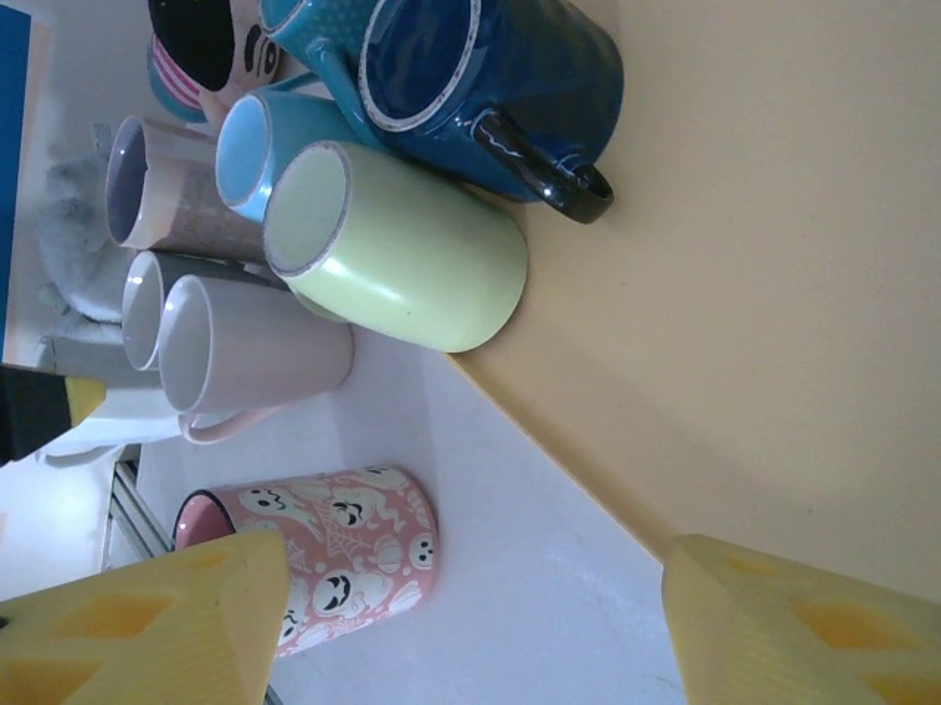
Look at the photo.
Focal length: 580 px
If I push the yellow tray at <721, 351> from its right side, will it move away from the centre or toward the centre of the photo?
A: away from the centre
B: toward the centre
=> B
Which way should the yellow tray at <721, 351> slide to reach the nearer side edge of the photo, right or left?
A: left
B: right
=> B
